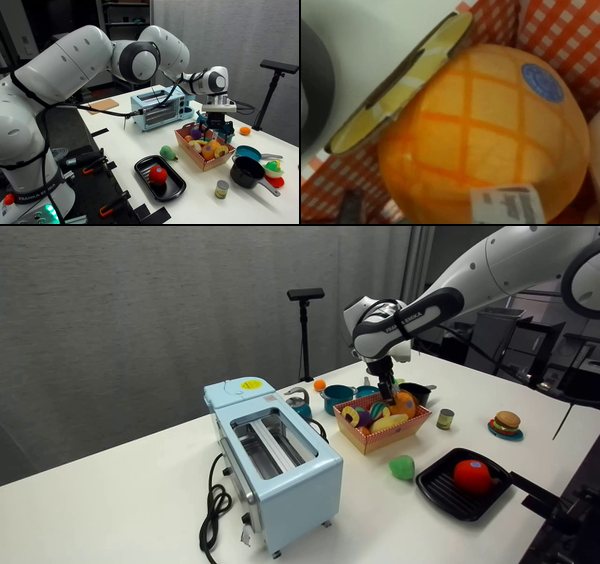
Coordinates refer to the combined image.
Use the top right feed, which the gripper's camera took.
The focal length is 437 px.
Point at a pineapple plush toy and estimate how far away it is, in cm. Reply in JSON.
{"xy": [484, 136], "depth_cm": 14.7}
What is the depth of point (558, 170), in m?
0.15
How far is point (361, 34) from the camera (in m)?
0.30
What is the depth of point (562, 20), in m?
0.20
